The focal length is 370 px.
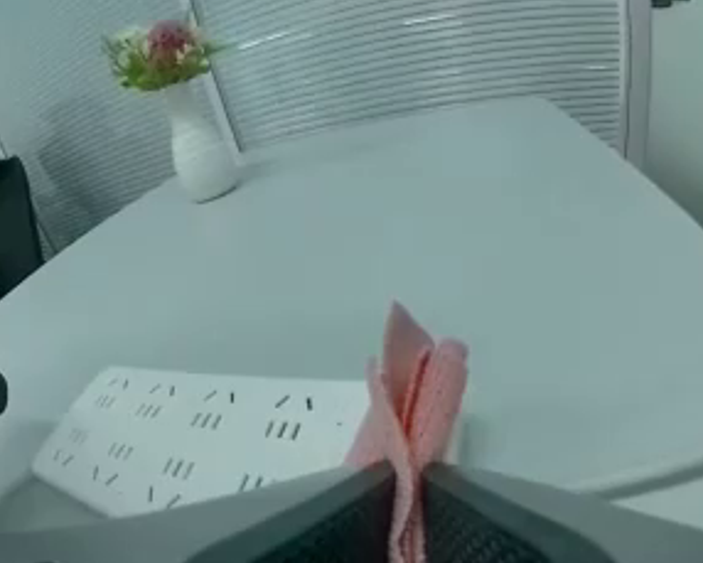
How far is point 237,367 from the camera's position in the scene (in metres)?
0.241

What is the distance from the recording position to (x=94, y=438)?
6.99 inches

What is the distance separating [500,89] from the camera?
0.835 meters

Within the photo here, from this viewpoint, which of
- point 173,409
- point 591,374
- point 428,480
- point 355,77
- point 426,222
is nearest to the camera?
point 428,480

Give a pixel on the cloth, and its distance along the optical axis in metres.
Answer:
[419,401], 0.104 metres

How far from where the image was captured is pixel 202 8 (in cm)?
87.7

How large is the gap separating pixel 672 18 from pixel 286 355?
1.344 metres

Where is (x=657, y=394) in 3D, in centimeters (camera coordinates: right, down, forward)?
(14.1, 5.4, 13.4)

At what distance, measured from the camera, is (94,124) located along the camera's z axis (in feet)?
3.829

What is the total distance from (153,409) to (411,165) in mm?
436

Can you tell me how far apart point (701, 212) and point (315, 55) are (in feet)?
4.454

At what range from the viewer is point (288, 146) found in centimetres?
90.1

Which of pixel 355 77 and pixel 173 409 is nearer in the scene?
pixel 173 409

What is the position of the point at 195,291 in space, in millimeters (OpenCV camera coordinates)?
(-152, 9, 356)

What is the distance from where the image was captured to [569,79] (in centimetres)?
77.8

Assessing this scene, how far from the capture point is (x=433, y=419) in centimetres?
10.1

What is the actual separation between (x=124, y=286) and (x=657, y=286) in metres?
0.526

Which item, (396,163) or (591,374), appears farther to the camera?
(396,163)

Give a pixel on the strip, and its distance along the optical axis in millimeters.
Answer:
[212, 421], 168 millimeters
